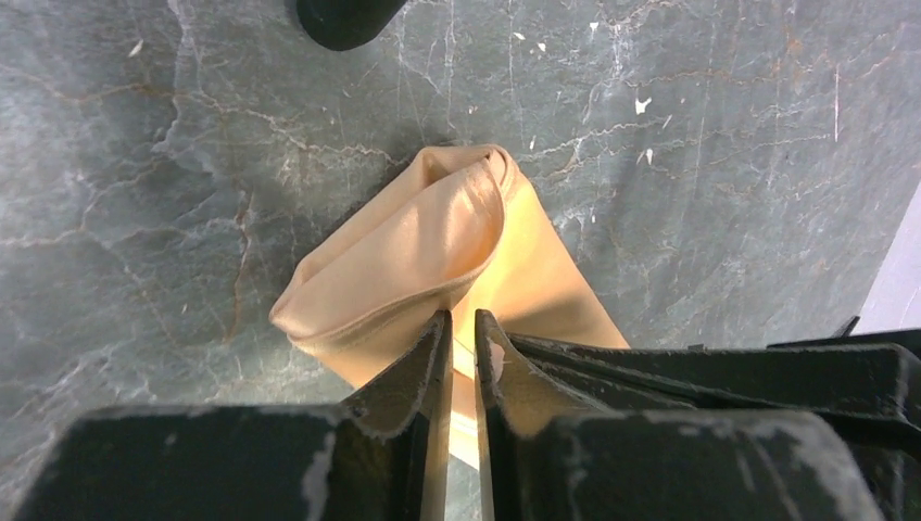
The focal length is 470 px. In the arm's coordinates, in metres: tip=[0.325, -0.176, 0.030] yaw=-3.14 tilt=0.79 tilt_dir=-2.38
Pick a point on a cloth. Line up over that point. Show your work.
Cloth: pixel (452, 246)
Where the gripper would land: (426, 297)
Gap right in the picture ≈ 0.000 m
Gap up in the picture ≈ 0.023 m
Picture right, in the arm's axes = (cos(yaw), sin(yaw)) = (cos(-3.14), sin(-3.14)) = (-1.000, -0.002)
Picture up, in the arm's axes = (-sin(yaw), cos(yaw)) = (0.002, -1.000)
Move = gap right · picture right + gap up · picture up = 0.000 · (-1.000, -0.002) + 0.023 · (0.002, -1.000) = (0.000, -0.023) m
New position = tip + move = (0.325, -0.176) + (0.000, -0.023) = (0.325, -0.199) m
Distance to move = √(0.000² + (-0.023)²) = 0.023 m
Lined up to begin with (within 0.02 m)? 0.023 ≥ 0.02, so no
